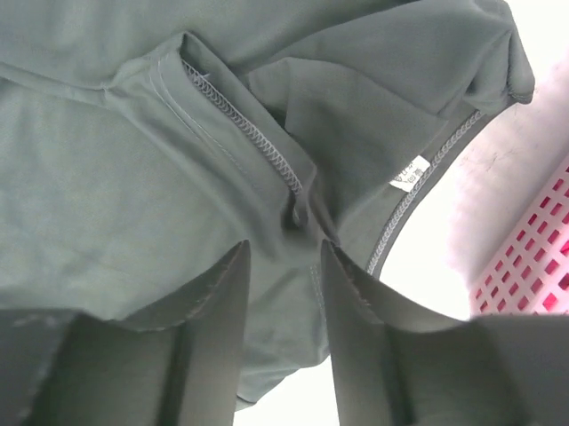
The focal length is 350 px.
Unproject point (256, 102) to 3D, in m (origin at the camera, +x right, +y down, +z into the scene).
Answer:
(-0.014, -0.058, 0.173)

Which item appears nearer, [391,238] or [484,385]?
[484,385]

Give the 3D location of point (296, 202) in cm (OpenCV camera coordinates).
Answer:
(0.6, -0.8, 18.2)

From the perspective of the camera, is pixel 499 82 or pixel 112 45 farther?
pixel 112 45

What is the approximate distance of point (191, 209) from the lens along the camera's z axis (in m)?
0.215

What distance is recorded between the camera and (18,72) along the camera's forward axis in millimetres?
193

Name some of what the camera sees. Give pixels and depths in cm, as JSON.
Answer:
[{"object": "basket", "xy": [533, 265], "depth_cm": 16.4}]

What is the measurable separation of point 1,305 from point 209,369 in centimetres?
24.9

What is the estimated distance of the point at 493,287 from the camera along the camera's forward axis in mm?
193

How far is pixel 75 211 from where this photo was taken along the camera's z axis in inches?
8.67

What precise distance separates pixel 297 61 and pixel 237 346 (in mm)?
130

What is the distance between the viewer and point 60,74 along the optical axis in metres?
0.191

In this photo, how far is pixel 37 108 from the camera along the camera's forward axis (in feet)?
0.655

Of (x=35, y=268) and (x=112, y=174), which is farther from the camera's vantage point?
(x=35, y=268)

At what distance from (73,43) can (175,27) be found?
5.8cm

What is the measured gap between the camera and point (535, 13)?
167mm

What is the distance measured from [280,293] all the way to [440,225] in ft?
0.357

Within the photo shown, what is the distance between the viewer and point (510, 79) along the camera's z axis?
167 millimetres
